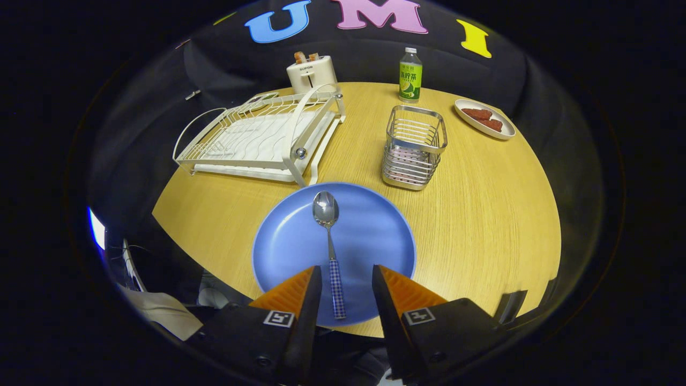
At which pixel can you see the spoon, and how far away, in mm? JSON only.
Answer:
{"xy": [329, 244], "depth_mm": 201}

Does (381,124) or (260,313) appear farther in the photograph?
(381,124)

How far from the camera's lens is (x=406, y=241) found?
179mm

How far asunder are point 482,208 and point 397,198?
0.449 feet

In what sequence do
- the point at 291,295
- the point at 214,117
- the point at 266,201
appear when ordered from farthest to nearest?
the point at 214,117 > the point at 266,201 > the point at 291,295

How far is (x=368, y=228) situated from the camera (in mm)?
207

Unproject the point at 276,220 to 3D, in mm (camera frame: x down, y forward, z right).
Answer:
(30, 212, -92)

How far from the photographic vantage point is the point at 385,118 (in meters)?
0.36

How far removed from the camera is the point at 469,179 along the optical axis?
0.23m

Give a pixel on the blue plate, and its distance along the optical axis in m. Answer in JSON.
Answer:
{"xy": [375, 236], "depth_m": 0.200}

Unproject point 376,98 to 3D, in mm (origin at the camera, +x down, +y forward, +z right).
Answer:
(-340, 426, 84)

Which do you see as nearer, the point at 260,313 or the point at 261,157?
the point at 260,313

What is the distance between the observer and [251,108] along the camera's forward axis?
386mm

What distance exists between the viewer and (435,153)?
0.16 meters

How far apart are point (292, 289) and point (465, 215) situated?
0.755 ft

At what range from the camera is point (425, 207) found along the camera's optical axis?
0.721 feet

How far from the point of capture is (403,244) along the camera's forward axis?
0.18 metres

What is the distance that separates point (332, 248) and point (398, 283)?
106 mm

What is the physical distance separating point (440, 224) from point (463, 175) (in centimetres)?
11.7
